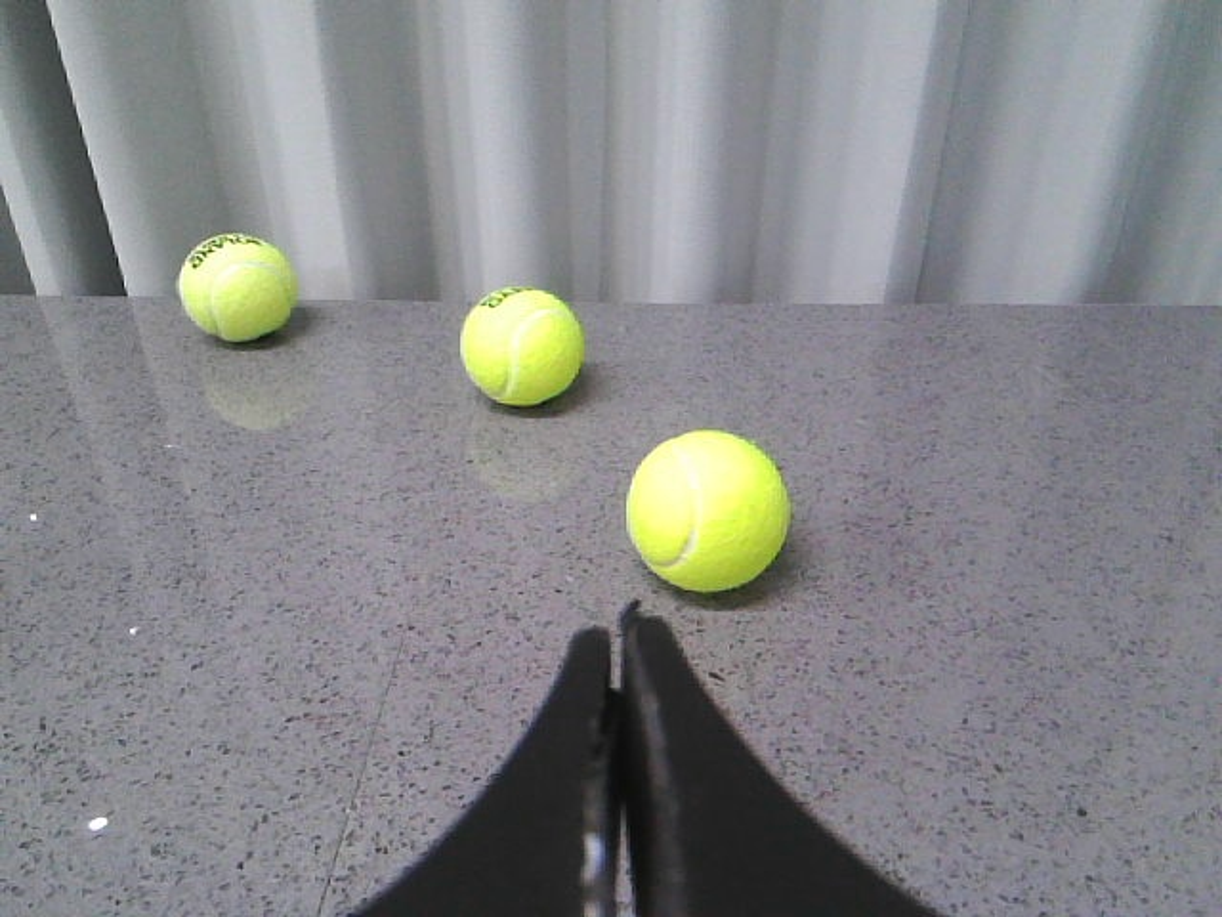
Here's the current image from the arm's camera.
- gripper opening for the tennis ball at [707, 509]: 6.7 cm.
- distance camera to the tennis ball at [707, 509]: 36.3 cm.
